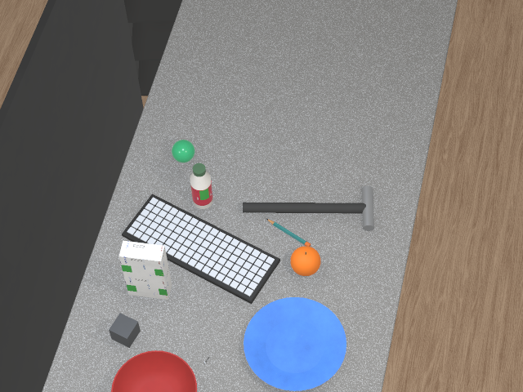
Query: how far is it the keyboard @ 203,248 to the point at 321,304
Result: 0.31 m
Query: What's the depth to the box @ 145,269?
Result: 2.56 m
Query: Camera distance of the point at 290,349?
Result: 2.60 m
Query: Please report the distance between the lens and the hammer @ 320,207.
Result: 2.77 m
Query: Estimate the true distance between the hammer @ 320,207 and the box @ 145,269.
Result: 0.46 m
Query: The point at 413,331 and the keyboard @ 203,248: which of them is farther from the lens?
Result: the point at 413,331
